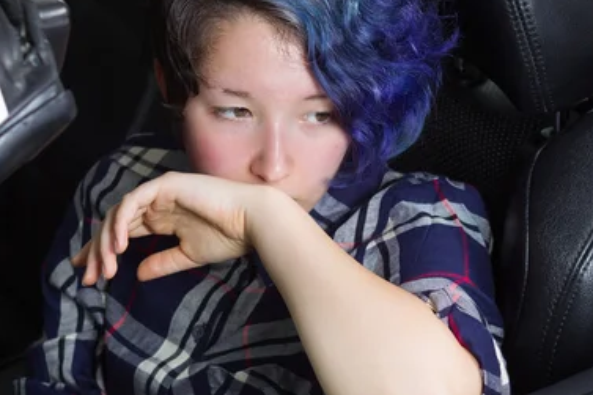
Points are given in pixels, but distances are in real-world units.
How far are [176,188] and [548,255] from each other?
38cm

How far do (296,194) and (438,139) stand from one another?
0.25 meters

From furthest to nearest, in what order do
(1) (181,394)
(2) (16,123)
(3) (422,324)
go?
(1) (181,394) → (3) (422,324) → (2) (16,123)

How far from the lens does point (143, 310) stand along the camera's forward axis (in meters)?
1.41

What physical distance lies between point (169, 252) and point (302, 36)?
0.83 feet

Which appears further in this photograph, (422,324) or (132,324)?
(132,324)

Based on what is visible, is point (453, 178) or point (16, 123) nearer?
point (16, 123)

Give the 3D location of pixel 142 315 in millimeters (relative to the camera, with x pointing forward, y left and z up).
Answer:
(1410, 171, -131)

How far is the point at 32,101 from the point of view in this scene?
0.81 meters

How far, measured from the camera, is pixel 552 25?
1259mm

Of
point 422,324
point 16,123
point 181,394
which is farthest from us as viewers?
point 181,394

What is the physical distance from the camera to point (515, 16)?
126 centimetres

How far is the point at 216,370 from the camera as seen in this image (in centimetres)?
135

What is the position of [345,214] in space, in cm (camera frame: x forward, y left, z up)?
(135, -5, -2)

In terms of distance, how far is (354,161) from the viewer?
134 centimetres

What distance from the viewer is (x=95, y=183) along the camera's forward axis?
150cm

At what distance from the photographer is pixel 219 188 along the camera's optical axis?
1.20 m

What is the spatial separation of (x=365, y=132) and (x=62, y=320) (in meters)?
0.44

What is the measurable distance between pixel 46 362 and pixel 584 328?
608mm

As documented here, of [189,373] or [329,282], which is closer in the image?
[329,282]

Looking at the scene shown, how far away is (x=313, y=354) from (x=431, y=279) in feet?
0.50

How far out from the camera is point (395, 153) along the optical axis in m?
1.36

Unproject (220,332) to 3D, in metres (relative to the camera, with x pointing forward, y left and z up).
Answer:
(1.36, 0.08, -0.15)
